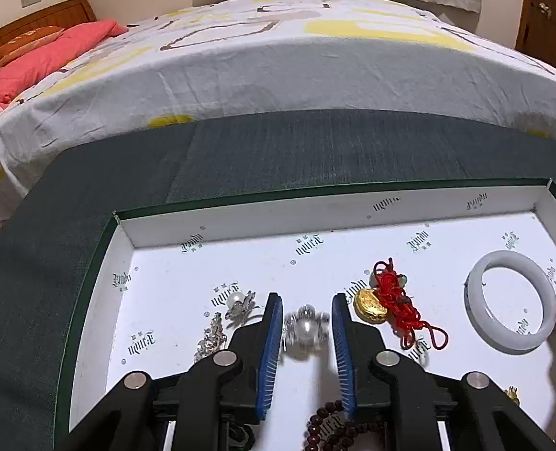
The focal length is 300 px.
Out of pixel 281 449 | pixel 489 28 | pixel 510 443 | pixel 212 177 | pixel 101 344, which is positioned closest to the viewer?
pixel 510 443

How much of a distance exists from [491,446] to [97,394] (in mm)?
171

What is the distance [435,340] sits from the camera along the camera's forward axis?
130 mm

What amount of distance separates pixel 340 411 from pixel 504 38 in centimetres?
222.4

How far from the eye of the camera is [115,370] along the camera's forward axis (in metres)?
0.134

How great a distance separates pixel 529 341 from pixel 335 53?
1.174 ft

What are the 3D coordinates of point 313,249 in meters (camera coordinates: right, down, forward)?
(0.022, 0.014, 0.179)

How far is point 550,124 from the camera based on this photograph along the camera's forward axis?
11.73 inches

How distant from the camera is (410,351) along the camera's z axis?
0.422ft

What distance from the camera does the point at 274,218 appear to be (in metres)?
0.180

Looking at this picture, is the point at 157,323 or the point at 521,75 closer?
the point at 157,323

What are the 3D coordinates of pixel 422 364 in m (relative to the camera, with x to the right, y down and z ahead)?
(0.071, 0.070, 0.123)

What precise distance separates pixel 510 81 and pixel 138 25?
1798 millimetres

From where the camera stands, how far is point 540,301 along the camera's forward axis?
0.128 meters

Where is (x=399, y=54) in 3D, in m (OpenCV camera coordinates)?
(0.147, -0.219, 0.304)

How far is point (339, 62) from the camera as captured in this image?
1.061 feet

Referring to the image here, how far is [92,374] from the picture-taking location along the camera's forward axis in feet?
0.396

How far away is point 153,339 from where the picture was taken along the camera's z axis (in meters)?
0.148

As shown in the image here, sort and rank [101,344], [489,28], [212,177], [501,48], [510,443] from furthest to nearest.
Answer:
[489,28], [501,48], [212,177], [101,344], [510,443]

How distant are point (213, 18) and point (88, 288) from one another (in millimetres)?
858

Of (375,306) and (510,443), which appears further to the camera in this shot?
(375,306)

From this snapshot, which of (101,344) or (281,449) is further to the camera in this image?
(101,344)

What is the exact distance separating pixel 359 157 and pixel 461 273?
15.4 centimetres
